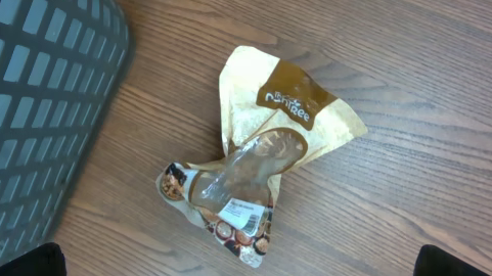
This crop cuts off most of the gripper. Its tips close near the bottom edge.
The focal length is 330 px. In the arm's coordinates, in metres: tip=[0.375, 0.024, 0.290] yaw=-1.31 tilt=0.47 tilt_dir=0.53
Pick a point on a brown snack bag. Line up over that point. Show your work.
Brown snack bag: pixel (287, 123)
Spot straight below the gripper: (267, 177)
Offset right in the picture ≈ 0.020 m
Offset up in the picture ≈ 0.056 m
Picture right, in the arm's axes = (cos(yaw), sin(yaw)) = (cos(-1.31), sin(-1.31)) = (0.258, -0.966)
Picture up, in the arm's axes = (-sin(yaw), cos(yaw)) = (0.966, 0.258)
Move = offset right * picture right + offset up * picture up = 0.020 * (0.258, -0.966) + 0.056 * (0.966, 0.258) = (0.059, -0.005) m
Target = tip + move = (0.375, 0.024) + (0.059, -0.005) = (0.434, 0.019) m
Distance to move = sqrt(0.059^2 + (-0.005)^2) = 0.059 m
Lined up to begin with (within 0.02 m)? 0.059 >= 0.02, so no
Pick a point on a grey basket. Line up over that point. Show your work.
Grey basket: pixel (21, 51)
Spot straight below the gripper: (267, 177)
Offset right in the picture ≈ -0.174 m
Offset up in the picture ≈ 0.100 m
Picture right, in the arm's axes = (cos(yaw), sin(yaw)) = (cos(-1.31), sin(-1.31)) = (0.258, -0.966)
Picture up, in the arm's axes = (-sin(yaw), cos(yaw)) = (0.966, 0.258)
Move = offset right * picture right + offset up * picture up = -0.174 * (0.258, -0.966) + 0.100 * (0.966, 0.258) = (0.052, 0.194) m
Target = tip + move = (0.375, 0.024) + (0.052, 0.194) = (0.427, 0.218) m
Distance to move = sqrt(0.052^2 + 0.194^2) = 0.201 m
Lined up to begin with (within 0.02 m)? 0.201 >= 0.02, so no
